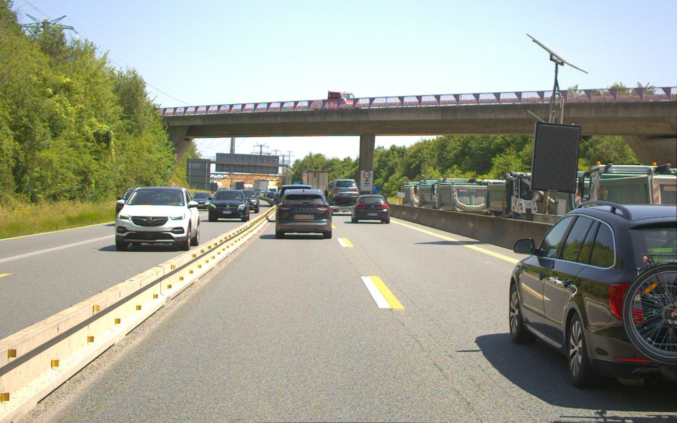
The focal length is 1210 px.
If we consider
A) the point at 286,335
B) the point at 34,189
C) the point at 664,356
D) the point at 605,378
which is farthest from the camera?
the point at 34,189

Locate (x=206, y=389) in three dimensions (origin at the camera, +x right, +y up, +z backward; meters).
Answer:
(-0.99, -1.38, -9.23)

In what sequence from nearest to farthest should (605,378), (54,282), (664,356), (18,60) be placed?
(664,356) < (605,378) < (54,282) < (18,60)

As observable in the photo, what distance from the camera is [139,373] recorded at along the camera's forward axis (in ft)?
33.0

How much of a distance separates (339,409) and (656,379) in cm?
218

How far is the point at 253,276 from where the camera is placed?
2164 centimetres

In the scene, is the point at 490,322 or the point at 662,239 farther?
the point at 490,322

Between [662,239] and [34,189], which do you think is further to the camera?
[34,189]

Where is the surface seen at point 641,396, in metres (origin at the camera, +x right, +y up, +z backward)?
(2.20, -1.35, -8.71)

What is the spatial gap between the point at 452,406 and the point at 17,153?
4250cm

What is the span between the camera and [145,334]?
12.7 meters

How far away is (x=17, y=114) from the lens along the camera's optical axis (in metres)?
54.3

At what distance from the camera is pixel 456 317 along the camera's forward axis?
14.8 metres

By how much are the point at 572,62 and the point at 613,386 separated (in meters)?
30.1

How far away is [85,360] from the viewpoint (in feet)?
32.5

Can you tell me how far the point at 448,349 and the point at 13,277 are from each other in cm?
1082

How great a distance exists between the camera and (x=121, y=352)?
36.9 ft

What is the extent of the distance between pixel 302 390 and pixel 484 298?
8.58m

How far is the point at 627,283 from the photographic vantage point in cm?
842

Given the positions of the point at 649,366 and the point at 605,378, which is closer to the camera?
the point at 649,366

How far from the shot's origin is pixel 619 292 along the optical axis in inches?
308

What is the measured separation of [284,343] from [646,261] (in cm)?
480

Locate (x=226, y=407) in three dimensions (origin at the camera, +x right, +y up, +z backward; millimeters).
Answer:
(-777, -1406, -8537)
